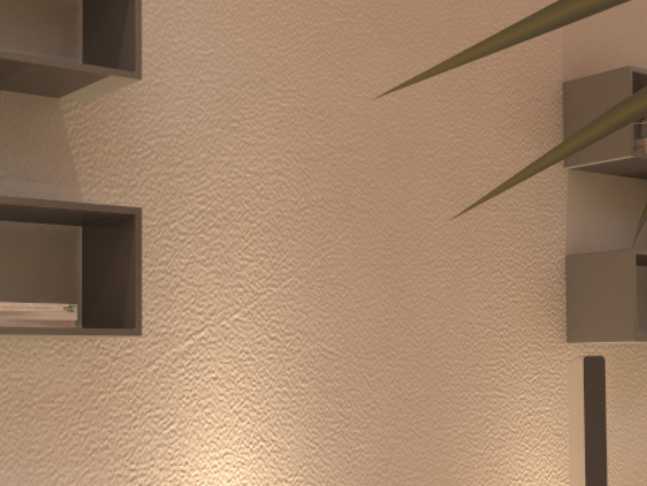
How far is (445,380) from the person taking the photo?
3.26 metres

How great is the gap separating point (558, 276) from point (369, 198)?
29.5 inches

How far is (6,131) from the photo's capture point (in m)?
2.57

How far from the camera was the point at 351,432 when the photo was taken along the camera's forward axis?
305 cm

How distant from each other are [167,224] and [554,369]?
135 centimetres

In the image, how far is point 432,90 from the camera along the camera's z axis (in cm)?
332

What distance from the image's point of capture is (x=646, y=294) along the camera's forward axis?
3.81 meters

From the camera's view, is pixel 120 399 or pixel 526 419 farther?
pixel 526 419

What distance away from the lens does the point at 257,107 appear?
2963mm

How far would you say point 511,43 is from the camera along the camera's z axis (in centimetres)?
74

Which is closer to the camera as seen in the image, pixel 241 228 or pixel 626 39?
pixel 241 228

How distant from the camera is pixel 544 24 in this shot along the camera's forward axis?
74cm

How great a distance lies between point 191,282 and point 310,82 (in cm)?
63

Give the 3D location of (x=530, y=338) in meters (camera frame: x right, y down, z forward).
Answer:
(0.61, 0.28, 3.47)

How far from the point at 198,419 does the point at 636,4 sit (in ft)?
6.82

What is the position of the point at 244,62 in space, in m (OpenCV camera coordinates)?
(-0.19, -0.44, 2.95)

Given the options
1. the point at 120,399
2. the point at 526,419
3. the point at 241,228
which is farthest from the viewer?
the point at 526,419

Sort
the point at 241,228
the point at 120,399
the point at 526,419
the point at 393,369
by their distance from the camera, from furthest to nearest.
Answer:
the point at 526,419 > the point at 393,369 > the point at 241,228 > the point at 120,399

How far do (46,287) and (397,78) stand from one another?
3.84 ft

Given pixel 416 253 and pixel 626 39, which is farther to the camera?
pixel 626 39

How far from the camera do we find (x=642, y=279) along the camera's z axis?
12.5 feet

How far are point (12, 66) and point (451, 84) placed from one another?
1391 mm

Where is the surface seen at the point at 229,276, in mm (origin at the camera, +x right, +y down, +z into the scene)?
(-226, 81, 2869)
